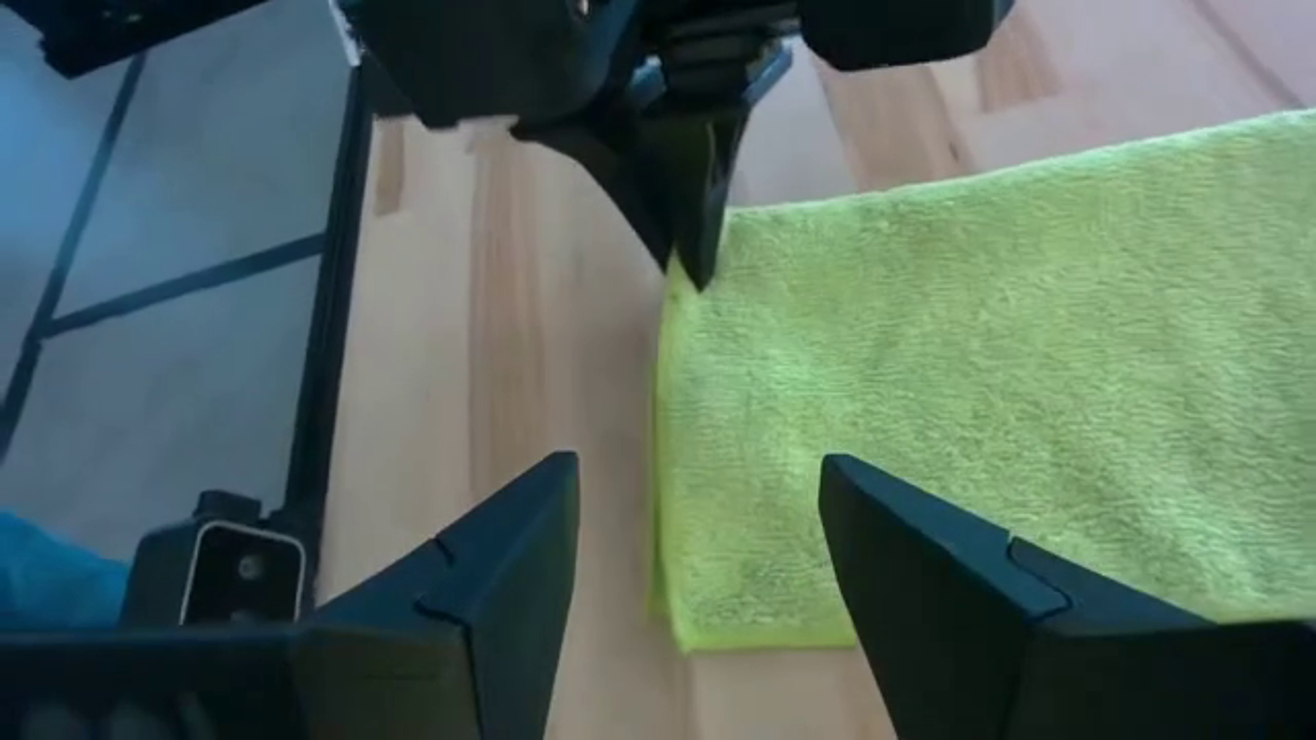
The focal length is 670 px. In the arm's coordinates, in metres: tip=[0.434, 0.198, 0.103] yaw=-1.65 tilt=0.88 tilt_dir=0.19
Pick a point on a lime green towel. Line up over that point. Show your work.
Lime green towel: at (1025, 331)
Where the gripper would land: (801, 589)
Error right in the image ≈ 0.081 m
Error up in the image ≈ 0.078 m
Image right, in the arm's axes = (cos(yaw), sin(yaw)) = (cos(-1.65), sin(-1.65)) = (-0.079, -0.997)
Image up, in the arm's axes = (-sin(yaw), cos(yaw)) = (0.997, -0.079)
Move = error right * image right + error up * image up = 0.081 * (-0.079, -0.997) + 0.078 * (0.997, -0.079) = (0.071, -0.087) m
New position = tip + move = (0.434, 0.198) + (0.071, -0.087) = (0.505, 0.111) m
Length of the move = sqrt(0.071^2 + (-0.087)^2) = 0.112 m
Lined up before the move (within 0.02 m)? 0.112 >= 0.02, so no
